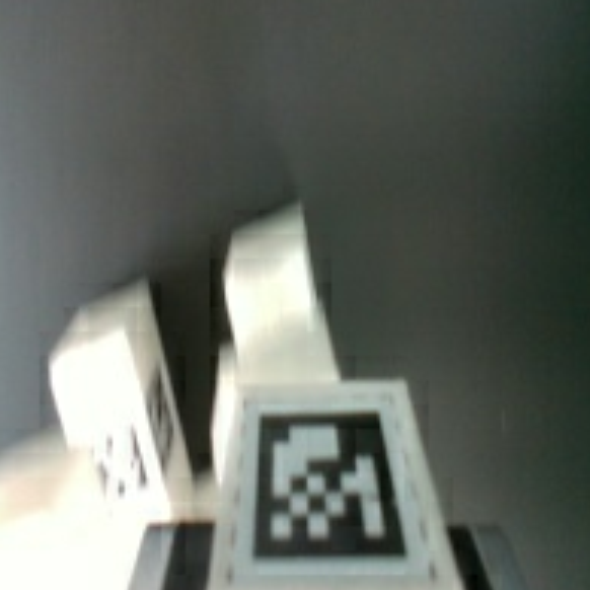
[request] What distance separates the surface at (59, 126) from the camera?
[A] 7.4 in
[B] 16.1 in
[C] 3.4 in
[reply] A
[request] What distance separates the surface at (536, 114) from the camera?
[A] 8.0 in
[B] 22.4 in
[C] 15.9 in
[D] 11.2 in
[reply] A
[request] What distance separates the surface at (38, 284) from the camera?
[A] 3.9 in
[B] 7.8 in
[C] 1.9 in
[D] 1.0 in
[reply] B
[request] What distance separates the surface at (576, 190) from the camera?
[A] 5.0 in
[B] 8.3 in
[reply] B
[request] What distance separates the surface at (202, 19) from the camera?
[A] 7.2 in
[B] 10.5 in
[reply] A
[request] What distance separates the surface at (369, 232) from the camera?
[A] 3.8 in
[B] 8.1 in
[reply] B
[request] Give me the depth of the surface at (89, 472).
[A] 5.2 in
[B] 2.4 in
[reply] A
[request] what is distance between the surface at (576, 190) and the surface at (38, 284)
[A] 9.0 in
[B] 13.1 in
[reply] A
